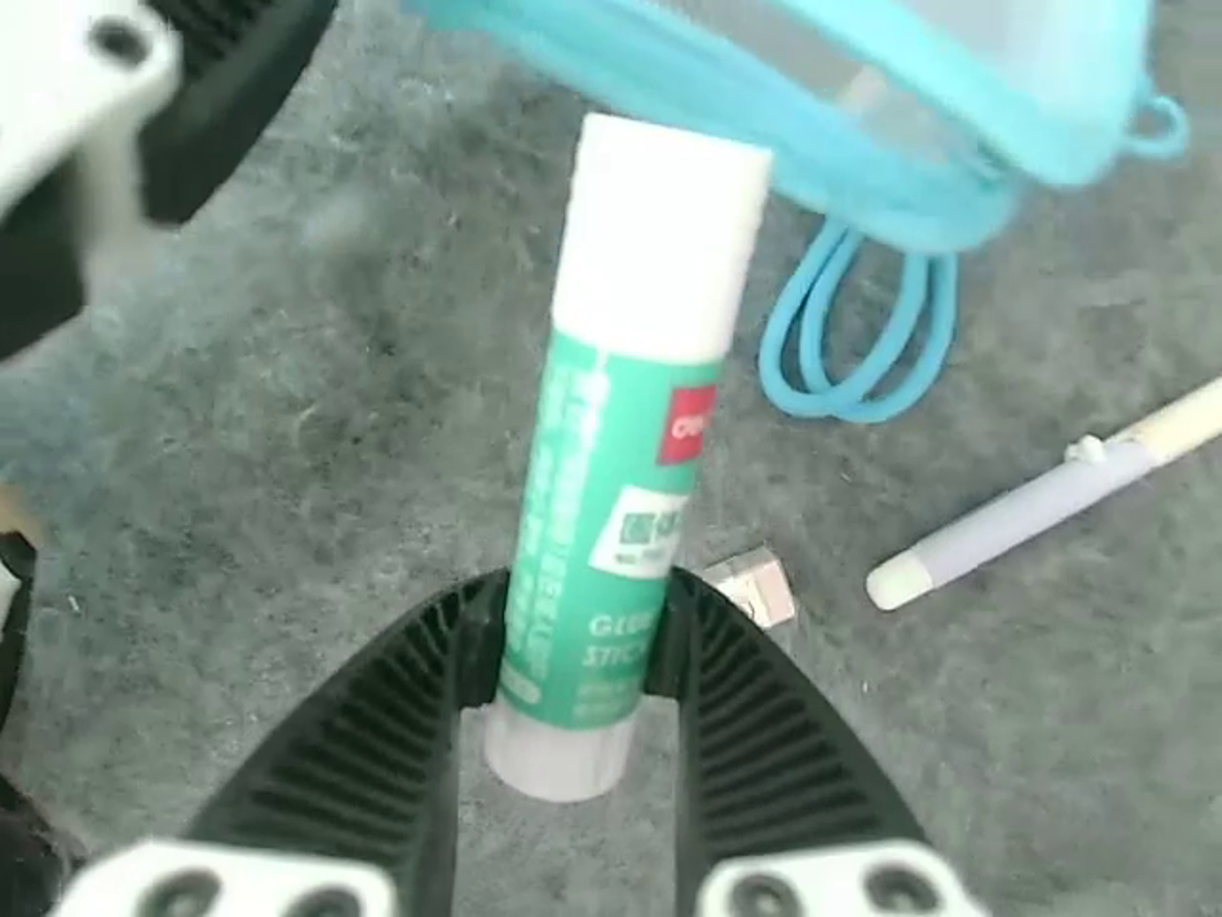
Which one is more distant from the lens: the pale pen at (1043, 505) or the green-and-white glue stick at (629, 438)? pale pen
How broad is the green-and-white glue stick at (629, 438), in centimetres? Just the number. 2.2
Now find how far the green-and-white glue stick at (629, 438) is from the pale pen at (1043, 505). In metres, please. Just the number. 0.159
